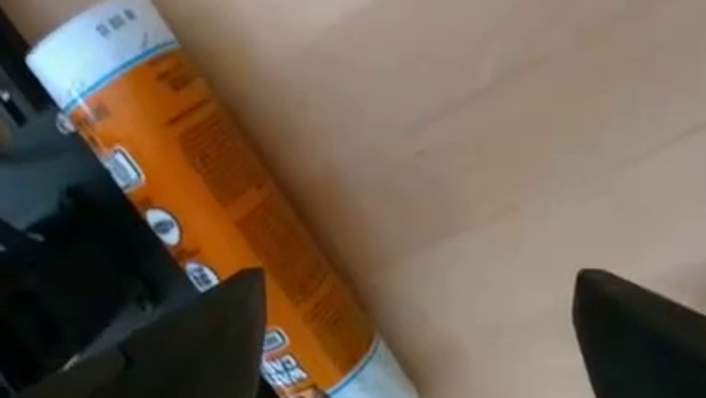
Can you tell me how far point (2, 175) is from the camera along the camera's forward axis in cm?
27.0

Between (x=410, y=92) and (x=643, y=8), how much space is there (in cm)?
8.3

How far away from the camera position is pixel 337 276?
0.846 feet

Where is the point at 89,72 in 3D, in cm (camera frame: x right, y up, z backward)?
(-8.8, 4.2, -20.0)

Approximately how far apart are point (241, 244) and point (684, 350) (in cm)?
17.0

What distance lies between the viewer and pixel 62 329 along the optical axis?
222 millimetres

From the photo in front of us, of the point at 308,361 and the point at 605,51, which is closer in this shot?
the point at 605,51

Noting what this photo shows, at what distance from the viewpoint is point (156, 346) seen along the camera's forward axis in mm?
78

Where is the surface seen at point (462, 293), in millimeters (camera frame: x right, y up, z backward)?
(47, -41, -263)

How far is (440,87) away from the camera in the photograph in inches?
8.90

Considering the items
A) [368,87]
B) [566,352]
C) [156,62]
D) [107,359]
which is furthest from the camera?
[566,352]

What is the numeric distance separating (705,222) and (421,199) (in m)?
0.106

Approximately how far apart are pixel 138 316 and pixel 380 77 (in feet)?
0.543

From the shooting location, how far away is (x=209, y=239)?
0.727 feet

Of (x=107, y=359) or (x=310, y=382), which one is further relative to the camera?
(x=310, y=382)

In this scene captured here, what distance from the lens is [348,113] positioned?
23.9cm

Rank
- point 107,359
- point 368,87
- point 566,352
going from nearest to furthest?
point 107,359 < point 368,87 < point 566,352

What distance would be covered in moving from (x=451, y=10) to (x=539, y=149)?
0.200 ft

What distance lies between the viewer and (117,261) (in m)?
0.253

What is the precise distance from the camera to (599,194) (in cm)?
23.0

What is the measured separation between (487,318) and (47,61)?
20.0 centimetres

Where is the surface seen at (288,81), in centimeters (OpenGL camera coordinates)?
(-2.6, 4.6, -23.9)

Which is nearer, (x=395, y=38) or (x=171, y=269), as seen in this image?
(x=395, y=38)
